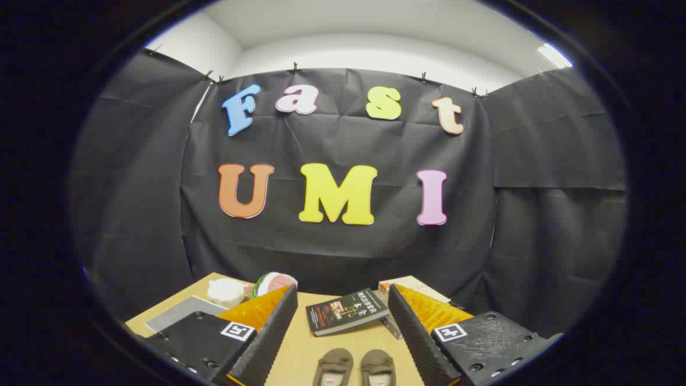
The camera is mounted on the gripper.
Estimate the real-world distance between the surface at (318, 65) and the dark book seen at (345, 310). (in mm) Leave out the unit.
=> 1478
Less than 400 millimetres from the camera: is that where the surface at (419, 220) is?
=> No.
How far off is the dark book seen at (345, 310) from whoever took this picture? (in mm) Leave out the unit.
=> 494
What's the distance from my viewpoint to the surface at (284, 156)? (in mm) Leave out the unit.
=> 875
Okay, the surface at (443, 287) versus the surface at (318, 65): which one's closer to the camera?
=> surface at (443, 287)
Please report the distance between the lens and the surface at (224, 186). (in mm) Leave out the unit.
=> 858
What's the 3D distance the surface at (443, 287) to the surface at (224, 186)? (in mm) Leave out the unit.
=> 1330
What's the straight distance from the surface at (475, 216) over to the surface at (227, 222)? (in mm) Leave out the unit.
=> 1319
